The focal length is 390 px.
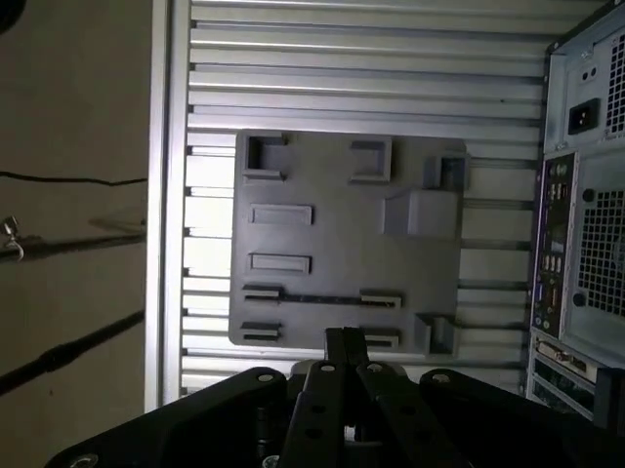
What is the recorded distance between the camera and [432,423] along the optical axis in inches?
3.28

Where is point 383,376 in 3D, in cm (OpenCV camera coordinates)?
(2.0, 4.0, 11.1)

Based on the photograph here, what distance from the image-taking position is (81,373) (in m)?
1.17

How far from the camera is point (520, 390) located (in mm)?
374

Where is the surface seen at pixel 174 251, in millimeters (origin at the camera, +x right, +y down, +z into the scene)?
(-135, 12, 374)

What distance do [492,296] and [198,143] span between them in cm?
32.0

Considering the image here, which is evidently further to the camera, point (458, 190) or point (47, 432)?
point (47, 432)

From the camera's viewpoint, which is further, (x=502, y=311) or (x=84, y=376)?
(x=84, y=376)

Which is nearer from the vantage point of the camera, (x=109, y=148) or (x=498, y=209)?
(x=498, y=209)

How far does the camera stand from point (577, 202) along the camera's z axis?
1.000 ft

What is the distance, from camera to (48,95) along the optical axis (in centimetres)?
116.3

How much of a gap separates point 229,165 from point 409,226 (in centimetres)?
20.6

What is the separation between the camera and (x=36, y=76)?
1.16 m

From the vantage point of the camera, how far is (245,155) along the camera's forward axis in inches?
12.84

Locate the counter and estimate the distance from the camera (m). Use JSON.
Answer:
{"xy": [371, 78], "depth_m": 0.362}

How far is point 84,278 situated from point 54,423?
46.2cm

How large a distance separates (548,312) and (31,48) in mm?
1486

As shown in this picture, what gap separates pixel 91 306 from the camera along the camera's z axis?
1177 mm
